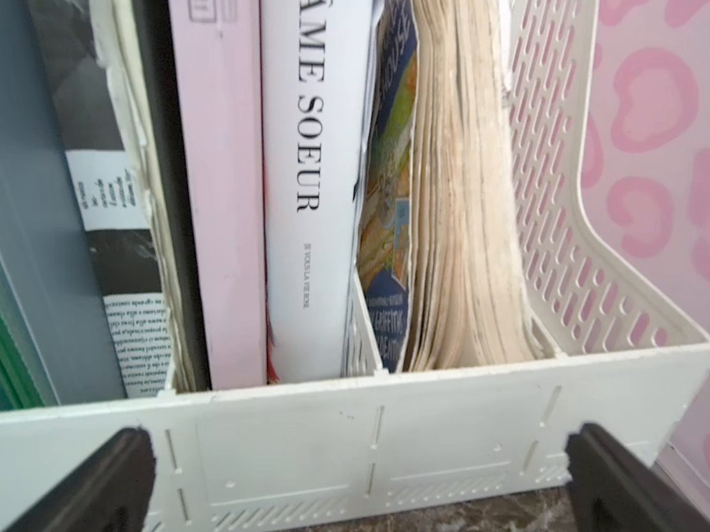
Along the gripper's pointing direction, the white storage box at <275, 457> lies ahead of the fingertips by 5.2 cm.
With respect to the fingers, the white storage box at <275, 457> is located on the left.
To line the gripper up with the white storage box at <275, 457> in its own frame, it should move 3.3 cm to the left and 7.5 cm down.
